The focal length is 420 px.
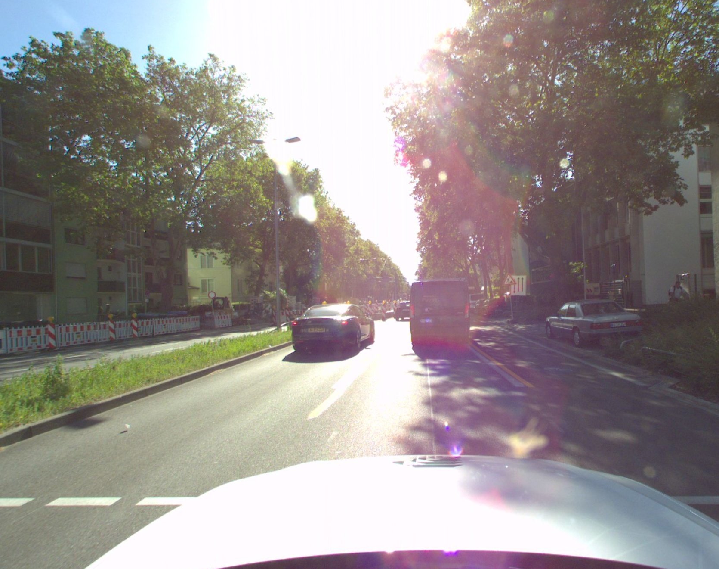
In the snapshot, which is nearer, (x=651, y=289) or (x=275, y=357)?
(x=275, y=357)

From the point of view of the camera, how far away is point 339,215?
2357 inches

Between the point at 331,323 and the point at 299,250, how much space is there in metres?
45.4

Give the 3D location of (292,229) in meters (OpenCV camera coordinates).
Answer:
(-6.70, -5.78, 46.53)

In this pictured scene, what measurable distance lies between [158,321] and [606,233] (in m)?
35.4

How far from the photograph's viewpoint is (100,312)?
41.3 meters

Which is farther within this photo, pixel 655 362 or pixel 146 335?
pixel 146 335

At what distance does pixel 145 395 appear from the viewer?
24.3 feet

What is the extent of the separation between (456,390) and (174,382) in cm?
516

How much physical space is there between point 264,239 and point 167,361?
41460mm

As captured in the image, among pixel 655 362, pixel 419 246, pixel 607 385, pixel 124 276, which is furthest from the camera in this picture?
pixel 419 246

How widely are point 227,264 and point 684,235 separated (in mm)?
46703

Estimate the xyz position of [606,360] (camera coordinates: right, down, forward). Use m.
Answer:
(6.13, 1.86, 9.47)

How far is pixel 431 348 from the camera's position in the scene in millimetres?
12743

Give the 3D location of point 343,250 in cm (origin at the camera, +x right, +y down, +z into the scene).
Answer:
(-175, -478, 6002)

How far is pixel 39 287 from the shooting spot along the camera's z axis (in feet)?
111

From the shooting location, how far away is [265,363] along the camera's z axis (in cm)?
1087

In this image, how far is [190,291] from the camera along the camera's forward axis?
65190 mm

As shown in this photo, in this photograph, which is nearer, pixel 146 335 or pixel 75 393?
pixel 75 393

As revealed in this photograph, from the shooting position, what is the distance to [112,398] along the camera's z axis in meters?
6.97

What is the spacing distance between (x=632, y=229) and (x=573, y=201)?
15350 mm

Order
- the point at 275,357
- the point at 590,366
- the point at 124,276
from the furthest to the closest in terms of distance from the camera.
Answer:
the point at 124,276
the point at 275,357
the point at 590,366

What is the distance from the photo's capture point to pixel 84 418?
6.16 metres
